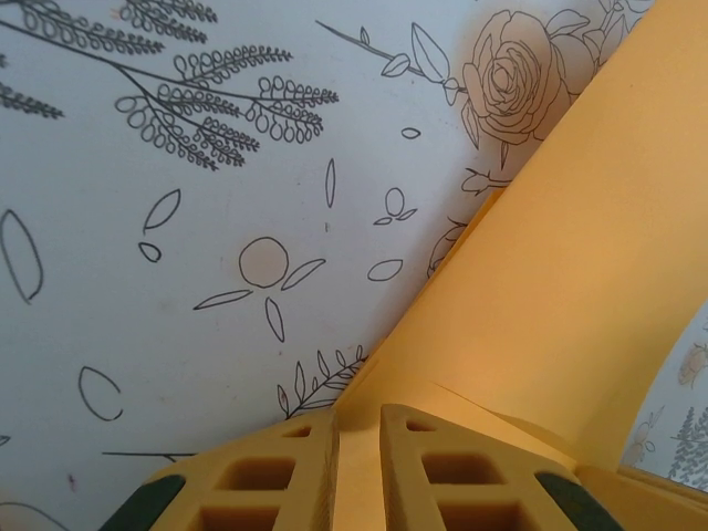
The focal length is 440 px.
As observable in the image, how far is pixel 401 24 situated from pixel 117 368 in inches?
3.01

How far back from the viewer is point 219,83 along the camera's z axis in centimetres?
6.6

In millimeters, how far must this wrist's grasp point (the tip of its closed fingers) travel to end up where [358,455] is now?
8

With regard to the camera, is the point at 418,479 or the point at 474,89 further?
the point at 474,89

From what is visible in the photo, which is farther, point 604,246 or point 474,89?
point 604,246

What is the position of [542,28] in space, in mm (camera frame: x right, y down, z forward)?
(41, -51, 93)

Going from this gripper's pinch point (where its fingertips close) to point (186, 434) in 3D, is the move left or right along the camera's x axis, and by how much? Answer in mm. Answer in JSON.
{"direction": "left", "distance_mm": 32}

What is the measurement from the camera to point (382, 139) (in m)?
0.082

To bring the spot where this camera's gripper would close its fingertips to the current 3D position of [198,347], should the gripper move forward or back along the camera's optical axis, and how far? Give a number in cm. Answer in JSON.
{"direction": "back", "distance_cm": 1.7}

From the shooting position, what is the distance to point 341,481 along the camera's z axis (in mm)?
96

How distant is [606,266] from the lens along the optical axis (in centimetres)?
11.7

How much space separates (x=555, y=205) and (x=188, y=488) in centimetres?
9.5

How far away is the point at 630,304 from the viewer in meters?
0.127

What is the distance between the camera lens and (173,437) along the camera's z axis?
78 millimetres

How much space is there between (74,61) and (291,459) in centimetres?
6.6

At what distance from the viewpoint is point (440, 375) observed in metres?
0.101

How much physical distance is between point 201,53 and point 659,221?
12.5 centimetres

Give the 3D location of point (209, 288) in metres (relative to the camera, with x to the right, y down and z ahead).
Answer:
(-0.024, 0.004, 0.074)

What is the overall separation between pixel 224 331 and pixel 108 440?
0.085 ft

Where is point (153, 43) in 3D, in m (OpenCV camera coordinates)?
(-0.028, -0.031, 0.061)

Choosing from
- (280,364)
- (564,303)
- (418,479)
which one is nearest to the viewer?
(418,479)

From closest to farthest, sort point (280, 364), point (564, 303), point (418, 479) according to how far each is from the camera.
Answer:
point (418, 479)
point (280, 364)
point (564, 303)

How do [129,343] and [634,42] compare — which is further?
[634,42]

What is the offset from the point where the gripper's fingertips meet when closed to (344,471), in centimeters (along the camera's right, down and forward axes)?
(-0.3, 1.1, 0.2)

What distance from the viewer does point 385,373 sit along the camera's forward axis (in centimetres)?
9.5

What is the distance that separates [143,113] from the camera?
0.063m
